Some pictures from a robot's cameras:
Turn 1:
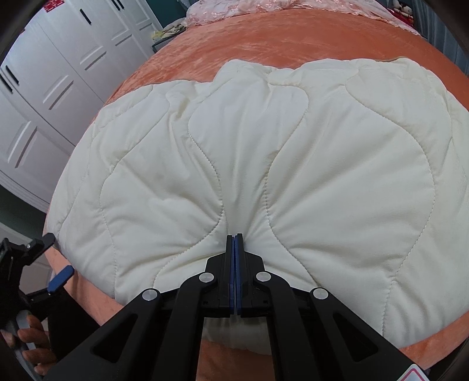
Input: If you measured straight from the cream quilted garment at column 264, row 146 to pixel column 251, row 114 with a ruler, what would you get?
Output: They're about 1.2 inches apart.
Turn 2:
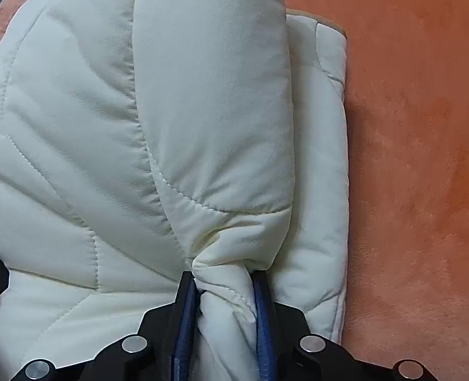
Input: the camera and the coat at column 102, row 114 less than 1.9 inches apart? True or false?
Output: False.
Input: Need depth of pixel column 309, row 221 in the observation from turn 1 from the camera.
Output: I'd say 3.6 inches.
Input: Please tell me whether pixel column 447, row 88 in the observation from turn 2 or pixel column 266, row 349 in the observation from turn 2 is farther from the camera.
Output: Pixel column 447, row 88 in the observation from turn 2, it's more distant.
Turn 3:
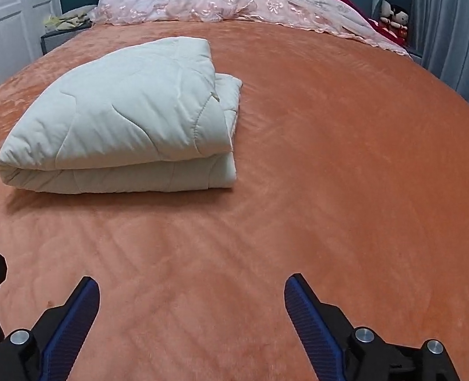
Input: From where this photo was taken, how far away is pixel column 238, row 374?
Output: 6.3 inches, roughly.
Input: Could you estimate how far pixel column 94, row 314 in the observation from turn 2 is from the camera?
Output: I'd estimate 4.4 inches.
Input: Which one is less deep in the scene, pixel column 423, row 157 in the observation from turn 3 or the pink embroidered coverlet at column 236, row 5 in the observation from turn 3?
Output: The nearer one is pixel column 423, row 157 in the observation from turn 3.
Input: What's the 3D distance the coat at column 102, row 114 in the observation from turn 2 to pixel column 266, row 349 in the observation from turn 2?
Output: They're about 3.6 inches apart.
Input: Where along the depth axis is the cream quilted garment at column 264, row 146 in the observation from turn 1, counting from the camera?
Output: Depth: 4.6 inches.
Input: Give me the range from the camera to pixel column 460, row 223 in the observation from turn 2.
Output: Pixel column 460, row 223 in the observation from turn 2 sits about 5.3 inches away.
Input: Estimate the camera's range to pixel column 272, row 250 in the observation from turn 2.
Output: Pixel column 272, row 250 in the observation from turn 2 sits about 4.2 inches away.
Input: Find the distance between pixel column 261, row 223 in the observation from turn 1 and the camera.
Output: It's 4.3 inches away.
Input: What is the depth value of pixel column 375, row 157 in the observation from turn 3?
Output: Roughly 14.4 inches.
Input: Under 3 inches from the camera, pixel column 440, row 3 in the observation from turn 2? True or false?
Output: False.
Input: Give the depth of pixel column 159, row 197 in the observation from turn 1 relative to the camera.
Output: Around 5.3 inches.
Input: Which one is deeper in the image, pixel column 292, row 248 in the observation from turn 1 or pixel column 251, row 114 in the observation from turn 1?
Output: Looks like pixel column 251, row 114 in the observation from turn 1.
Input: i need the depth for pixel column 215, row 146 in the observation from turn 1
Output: Pixel column 215, row 146 in the observation from turn 1 sits about 5.0 inches away.
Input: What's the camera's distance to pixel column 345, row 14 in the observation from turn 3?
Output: Maybe 47.4 inches.
